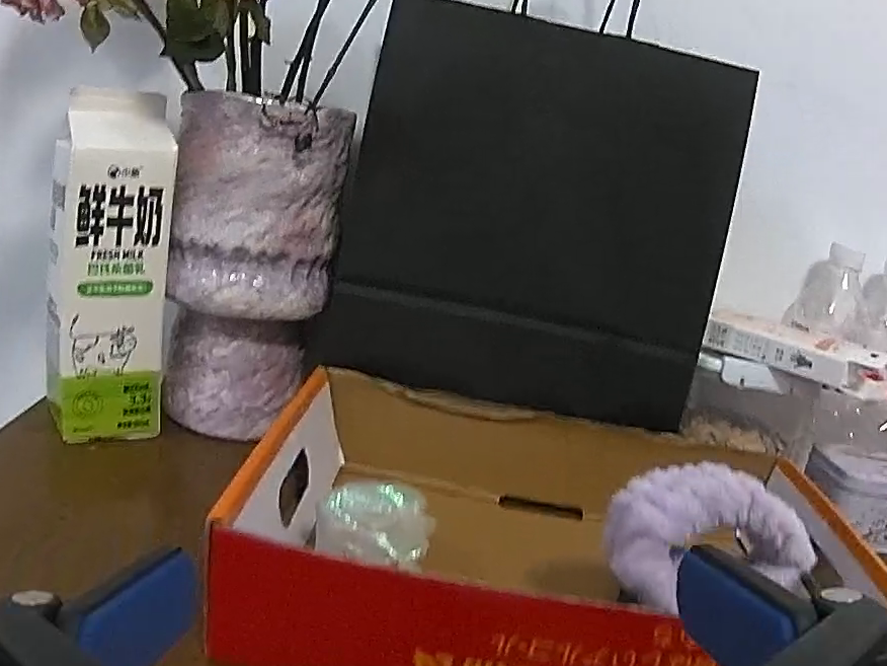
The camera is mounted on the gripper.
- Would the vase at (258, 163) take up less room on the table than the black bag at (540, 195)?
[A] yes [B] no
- [A]
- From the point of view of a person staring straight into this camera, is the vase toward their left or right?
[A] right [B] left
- [A]
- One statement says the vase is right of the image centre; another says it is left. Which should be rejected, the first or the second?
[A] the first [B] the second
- [A]
